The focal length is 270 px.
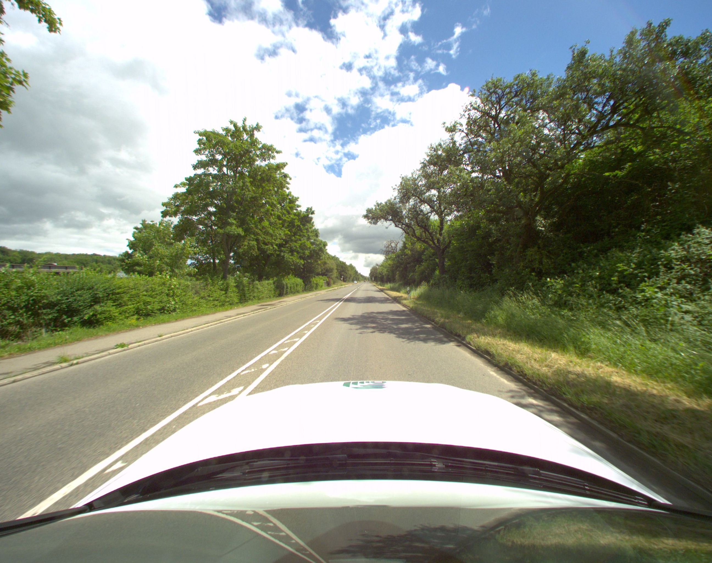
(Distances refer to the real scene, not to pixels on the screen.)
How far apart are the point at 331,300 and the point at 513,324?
1659 centimetres

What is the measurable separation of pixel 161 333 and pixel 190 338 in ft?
6.17

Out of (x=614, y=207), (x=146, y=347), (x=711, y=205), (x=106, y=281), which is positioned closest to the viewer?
(x=146, y=347)

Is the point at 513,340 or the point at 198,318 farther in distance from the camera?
the point at 198,318

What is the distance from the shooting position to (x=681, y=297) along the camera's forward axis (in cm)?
616

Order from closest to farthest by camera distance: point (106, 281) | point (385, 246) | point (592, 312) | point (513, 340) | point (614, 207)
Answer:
point (513, 340) → point (592, 312) → point (106, 281) → point (614, 207) → point (385, 246)

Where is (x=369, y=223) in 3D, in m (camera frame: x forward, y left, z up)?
(23.21, -0.71, 4.86)

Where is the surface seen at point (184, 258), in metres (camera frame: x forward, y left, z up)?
(15.65, 10.35, 1.22)

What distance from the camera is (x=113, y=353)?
6.71 metres

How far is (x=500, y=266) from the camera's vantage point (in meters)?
12.7

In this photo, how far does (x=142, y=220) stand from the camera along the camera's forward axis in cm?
3820

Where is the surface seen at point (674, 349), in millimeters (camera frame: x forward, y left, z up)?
(4331, -5091, -1120)

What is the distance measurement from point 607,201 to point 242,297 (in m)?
23.1

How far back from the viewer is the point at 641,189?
881cm

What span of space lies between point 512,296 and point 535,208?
11.9ft

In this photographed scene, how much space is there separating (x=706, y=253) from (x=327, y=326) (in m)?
9.65

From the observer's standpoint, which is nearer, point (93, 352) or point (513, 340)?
point (513, 340)

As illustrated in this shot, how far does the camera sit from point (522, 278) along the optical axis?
10.6 meters

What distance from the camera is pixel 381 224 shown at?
2457 centimetres

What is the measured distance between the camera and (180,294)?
1464 cm

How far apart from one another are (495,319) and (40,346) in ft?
43.0

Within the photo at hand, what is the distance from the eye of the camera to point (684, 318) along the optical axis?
16.4 ft

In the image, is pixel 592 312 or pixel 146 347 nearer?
pixel 592 312
